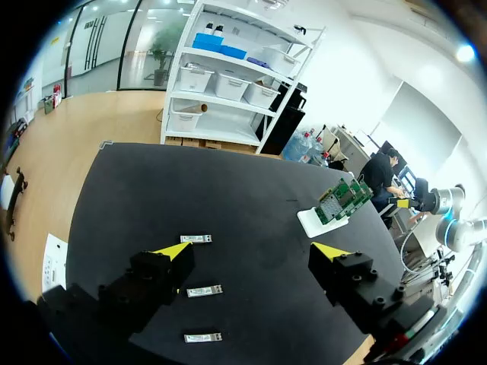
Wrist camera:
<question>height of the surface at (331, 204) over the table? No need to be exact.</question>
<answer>Its height is 86 mm.</answer>
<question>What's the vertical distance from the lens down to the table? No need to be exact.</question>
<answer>It's 270 mm up.</answer>
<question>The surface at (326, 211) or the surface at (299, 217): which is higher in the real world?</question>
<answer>The surface at (326, 211) is higher.</answer>
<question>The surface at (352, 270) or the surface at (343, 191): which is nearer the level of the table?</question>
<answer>The surface at (343, 191) is lower.</answer>
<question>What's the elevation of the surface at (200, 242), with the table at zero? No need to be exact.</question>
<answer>Its height is 0 mm.</answer>
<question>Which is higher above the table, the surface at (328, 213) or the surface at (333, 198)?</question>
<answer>The surface at (333, 198) is higher.</answer>
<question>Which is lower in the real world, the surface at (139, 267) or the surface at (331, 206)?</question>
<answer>It's the surface at (331, 206).</answer>
